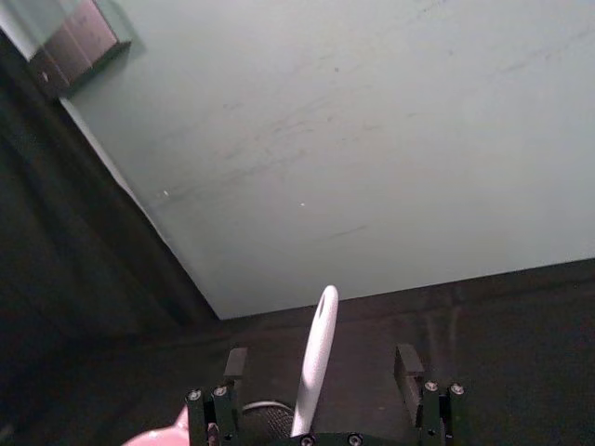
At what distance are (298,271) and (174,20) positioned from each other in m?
0.583

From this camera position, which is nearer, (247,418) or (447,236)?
(247,418)

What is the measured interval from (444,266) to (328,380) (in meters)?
0.471

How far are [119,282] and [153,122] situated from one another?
16.34 inches

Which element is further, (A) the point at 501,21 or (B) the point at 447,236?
(B) the point at 447,236

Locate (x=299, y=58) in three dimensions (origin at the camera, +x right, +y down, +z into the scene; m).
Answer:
(0.005, -0.290, 0.638)

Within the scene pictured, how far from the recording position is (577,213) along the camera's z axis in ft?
2.021

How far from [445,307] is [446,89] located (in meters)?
0.382

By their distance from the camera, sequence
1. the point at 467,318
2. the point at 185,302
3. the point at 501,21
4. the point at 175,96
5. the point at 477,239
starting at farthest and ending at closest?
the point at 185,302 → the point at 175,96 → the point at 477,239 → the point at 501,21 → the point at 467,318

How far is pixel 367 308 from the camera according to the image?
42.5 cm

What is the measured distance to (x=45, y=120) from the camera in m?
0.819

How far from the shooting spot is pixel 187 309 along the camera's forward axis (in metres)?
0.989

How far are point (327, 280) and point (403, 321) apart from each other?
1.581 feet

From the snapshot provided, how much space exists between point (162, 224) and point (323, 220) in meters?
0.443

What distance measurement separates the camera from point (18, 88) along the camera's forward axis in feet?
2.599

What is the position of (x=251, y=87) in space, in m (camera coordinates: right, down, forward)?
(-0.087, -0.258, 0.694)

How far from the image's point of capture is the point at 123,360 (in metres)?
0.618

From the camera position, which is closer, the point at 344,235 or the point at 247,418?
the point at 247,418

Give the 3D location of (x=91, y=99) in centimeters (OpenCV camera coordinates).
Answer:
(-47.2, -28.5, 83.4)

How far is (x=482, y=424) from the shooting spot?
0.265 metres

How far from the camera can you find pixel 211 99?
73.3 centimetres

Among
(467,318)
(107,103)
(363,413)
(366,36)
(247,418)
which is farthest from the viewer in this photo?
(107,103)

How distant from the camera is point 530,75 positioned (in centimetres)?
54.3
